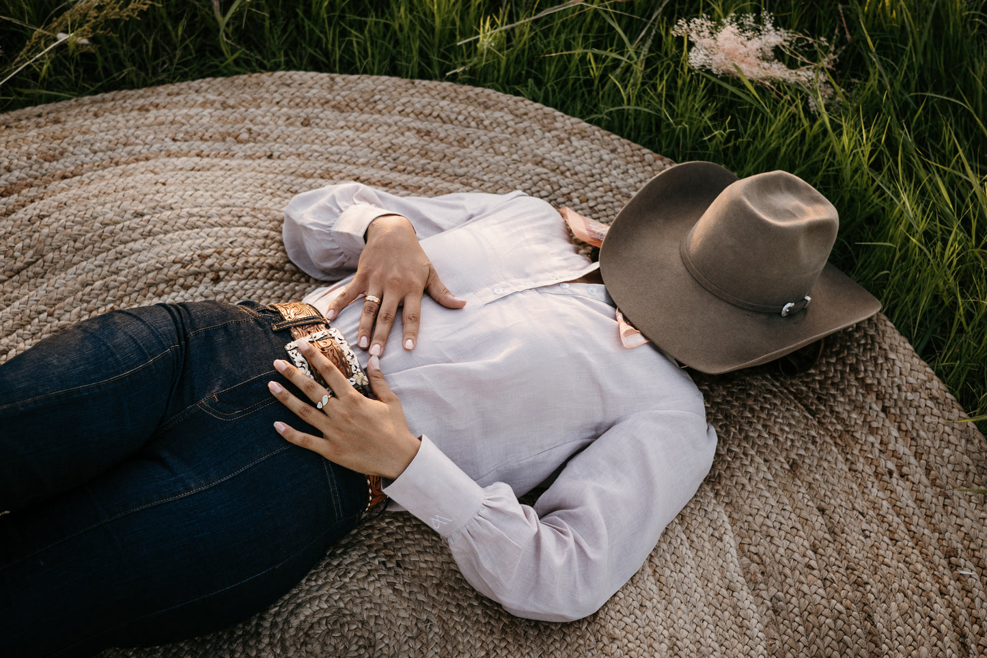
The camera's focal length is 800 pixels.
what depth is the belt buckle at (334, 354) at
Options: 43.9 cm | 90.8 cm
90.8 cm

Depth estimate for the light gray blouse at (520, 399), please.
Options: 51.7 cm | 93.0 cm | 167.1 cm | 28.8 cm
93.0 cm

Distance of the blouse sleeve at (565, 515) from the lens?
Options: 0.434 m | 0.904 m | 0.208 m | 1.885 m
0.904 m

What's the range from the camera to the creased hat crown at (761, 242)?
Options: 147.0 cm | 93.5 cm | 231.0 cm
93.5 cm

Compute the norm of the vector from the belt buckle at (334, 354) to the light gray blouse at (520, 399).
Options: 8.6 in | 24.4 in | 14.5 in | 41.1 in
8.6 in

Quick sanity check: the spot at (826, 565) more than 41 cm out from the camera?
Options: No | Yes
Yes

